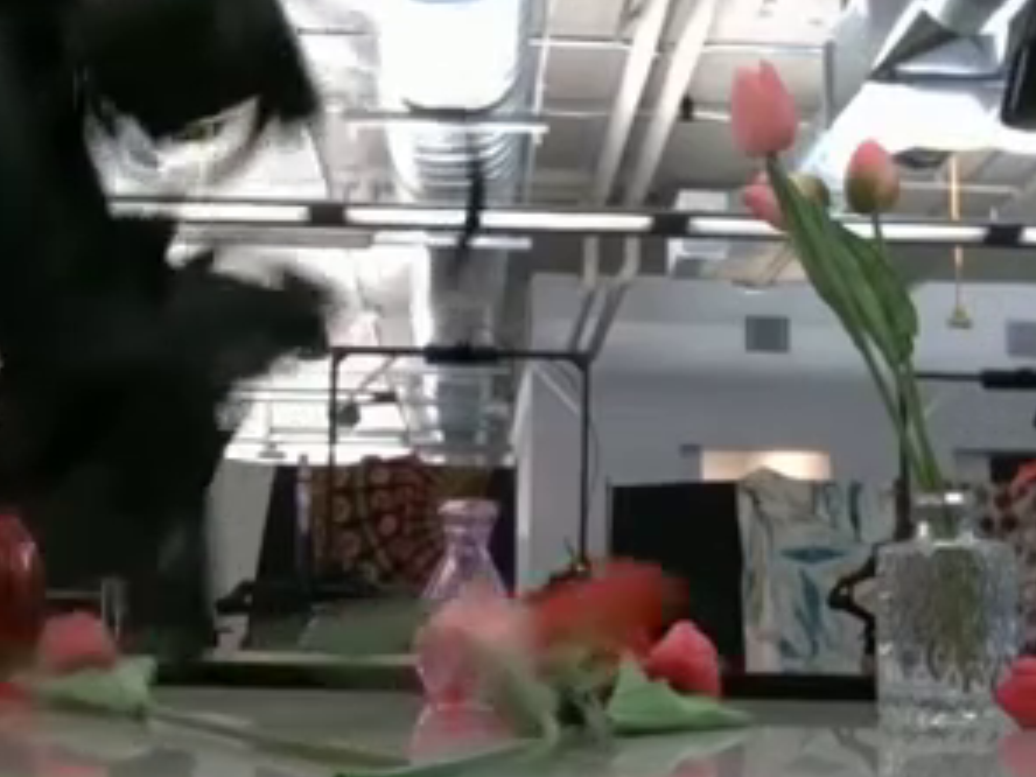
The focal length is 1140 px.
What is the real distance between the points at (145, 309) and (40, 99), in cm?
10.2
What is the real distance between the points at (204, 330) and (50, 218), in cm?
9.0
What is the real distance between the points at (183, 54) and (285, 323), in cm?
10.0
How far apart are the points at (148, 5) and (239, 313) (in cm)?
11.1
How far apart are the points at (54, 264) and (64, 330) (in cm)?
2.1
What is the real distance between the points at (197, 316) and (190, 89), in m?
0.10
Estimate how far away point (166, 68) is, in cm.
34.2
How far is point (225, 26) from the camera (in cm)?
33.9
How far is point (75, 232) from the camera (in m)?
0.34
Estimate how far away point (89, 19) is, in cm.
33.5
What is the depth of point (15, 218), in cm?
33.5
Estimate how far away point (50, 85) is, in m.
0.35
